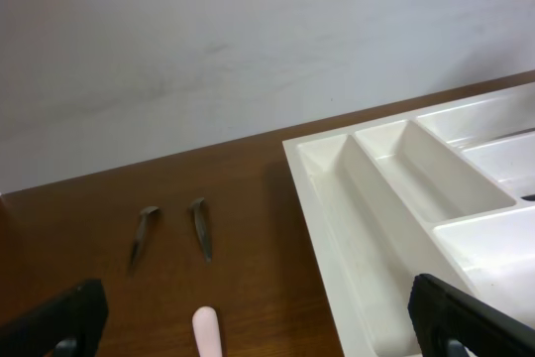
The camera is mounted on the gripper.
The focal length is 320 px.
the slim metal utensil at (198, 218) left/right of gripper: left
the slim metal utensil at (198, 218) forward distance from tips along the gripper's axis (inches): 11.2
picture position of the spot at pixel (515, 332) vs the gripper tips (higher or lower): lower
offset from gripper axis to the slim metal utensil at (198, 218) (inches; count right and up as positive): -3.2, -6.3
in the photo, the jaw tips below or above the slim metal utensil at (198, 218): below
